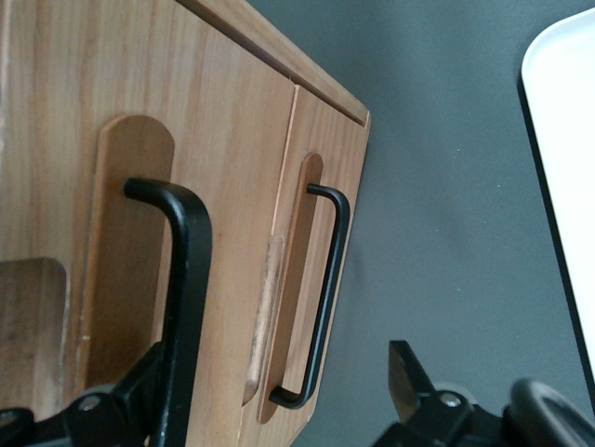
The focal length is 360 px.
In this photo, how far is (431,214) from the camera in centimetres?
34.8

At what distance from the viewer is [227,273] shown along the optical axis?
19.8 centimetres

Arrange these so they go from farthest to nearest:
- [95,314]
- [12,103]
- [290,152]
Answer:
[290,152] > [95,314] > [12,103]

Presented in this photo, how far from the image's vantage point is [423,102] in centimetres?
34.5

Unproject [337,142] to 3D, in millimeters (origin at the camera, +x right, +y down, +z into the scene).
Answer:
(30, -67, 297)

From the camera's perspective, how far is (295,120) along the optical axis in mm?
227

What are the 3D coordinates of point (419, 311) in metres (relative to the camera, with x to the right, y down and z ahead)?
(0.118, 0.088, 0.358)

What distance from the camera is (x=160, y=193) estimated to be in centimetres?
11.8

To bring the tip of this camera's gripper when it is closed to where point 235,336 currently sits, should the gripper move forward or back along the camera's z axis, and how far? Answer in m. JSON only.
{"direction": "forward", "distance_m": 0.066}

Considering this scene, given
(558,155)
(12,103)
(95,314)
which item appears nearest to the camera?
(12,103)

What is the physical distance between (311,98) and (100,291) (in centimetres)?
17.8

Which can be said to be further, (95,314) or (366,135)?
(366,135)

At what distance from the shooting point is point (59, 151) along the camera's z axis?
0.104 m

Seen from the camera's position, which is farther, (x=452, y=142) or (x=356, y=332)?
(x=356, y=332)

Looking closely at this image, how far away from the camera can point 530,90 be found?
30.3cm

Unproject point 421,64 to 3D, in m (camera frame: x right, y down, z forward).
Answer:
(0.116, -0.154, 0.344)

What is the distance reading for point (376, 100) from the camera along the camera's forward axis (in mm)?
366

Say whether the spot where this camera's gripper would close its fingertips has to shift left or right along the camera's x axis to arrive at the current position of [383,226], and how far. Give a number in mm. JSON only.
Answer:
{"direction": "right", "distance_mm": 94}

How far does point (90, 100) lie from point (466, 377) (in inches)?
14.60

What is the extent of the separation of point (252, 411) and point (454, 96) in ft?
1.051

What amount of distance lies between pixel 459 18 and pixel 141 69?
317mm

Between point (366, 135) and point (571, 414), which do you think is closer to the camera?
point (571, 414)

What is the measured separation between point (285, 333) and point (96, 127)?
20.8 cm

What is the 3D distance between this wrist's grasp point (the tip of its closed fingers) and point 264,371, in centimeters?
12.3

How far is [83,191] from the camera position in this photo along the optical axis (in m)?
0.112

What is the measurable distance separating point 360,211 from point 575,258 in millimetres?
192

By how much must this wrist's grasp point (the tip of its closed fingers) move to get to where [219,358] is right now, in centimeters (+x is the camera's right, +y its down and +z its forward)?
(-3.8, 2.5, 5.4)
